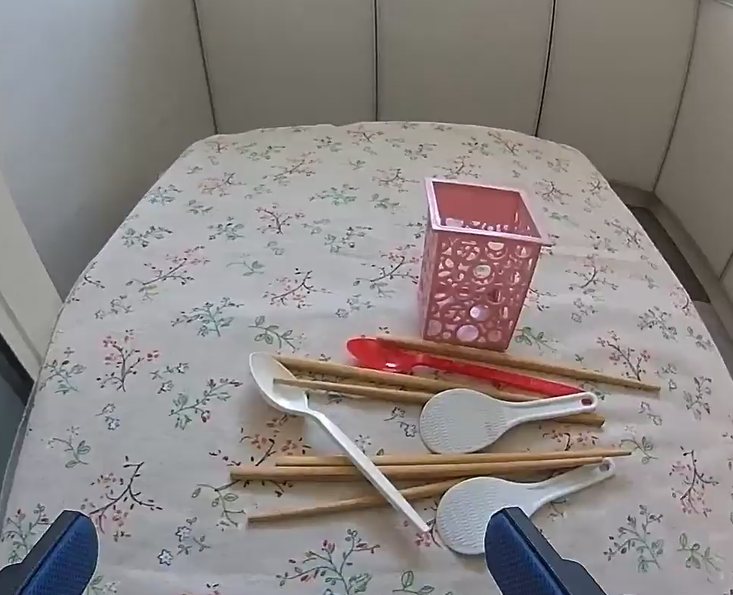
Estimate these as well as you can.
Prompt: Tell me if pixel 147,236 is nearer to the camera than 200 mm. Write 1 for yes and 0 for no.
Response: 0

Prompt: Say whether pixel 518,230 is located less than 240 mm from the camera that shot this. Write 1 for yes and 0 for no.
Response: 0

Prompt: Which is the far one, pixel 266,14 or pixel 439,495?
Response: pixel 266,14

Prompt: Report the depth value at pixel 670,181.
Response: about 1074 mm

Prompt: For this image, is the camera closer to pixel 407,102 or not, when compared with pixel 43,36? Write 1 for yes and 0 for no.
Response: 0

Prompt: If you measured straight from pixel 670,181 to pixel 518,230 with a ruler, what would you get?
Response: about 1092 mm

